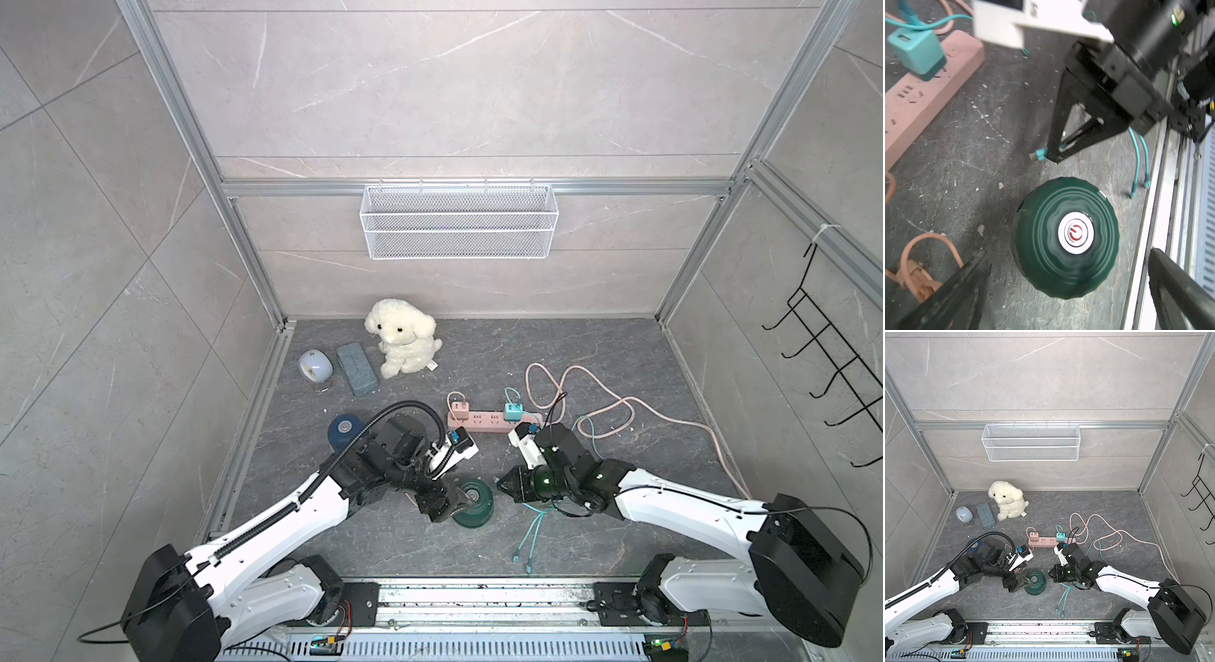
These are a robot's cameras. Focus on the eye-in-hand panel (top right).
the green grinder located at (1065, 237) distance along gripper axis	2.5 cm
